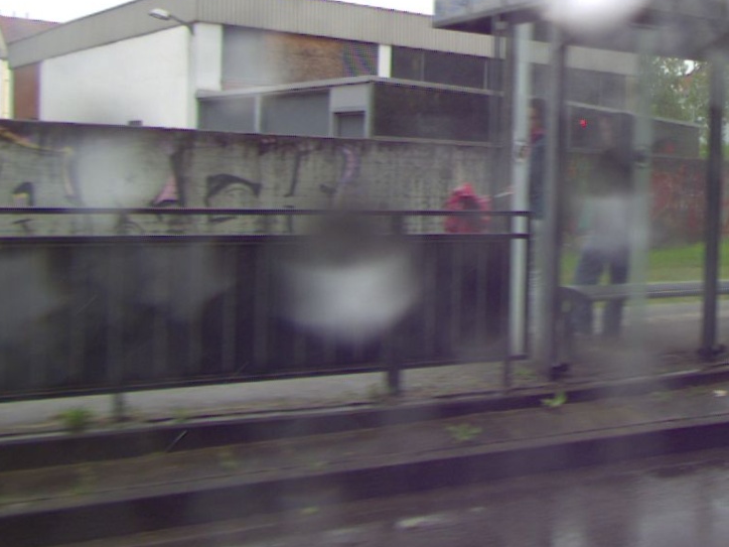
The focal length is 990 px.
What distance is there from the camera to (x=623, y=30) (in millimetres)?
6952

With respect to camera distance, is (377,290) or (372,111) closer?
(377,290)

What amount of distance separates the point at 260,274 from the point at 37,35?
2708cm

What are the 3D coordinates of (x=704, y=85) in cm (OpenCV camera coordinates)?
(228, -122, 636)

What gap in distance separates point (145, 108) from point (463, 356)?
1852 cm

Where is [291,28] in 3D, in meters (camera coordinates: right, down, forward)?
(-1.54, -5.12, 21.98)

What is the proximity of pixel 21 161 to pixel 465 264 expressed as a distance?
30.4ft

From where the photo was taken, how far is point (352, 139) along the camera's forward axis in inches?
602

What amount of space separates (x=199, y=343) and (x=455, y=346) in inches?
56.7

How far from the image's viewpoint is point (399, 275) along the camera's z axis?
5.71 meters

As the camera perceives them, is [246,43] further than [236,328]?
Yes

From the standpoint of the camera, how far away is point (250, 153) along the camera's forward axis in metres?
14.6

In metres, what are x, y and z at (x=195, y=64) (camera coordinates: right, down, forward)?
(-3.36, -4.09, 20.95)

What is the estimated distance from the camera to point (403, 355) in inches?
225

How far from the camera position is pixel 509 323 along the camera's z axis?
627 centimetres

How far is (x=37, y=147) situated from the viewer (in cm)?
1363

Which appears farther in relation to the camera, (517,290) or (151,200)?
(151,200)

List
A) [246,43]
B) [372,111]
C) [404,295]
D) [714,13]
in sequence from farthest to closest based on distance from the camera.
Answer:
[246,43] > [372,111] > [714,13] > [404,295]

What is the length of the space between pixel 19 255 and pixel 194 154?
2491mm

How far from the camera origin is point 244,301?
5.32 meters

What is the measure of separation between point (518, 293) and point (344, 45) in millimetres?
17584

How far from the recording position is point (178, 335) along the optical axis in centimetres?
522

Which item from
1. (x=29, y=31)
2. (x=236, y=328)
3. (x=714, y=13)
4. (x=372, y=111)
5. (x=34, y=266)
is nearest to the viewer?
(x=236, y=328)
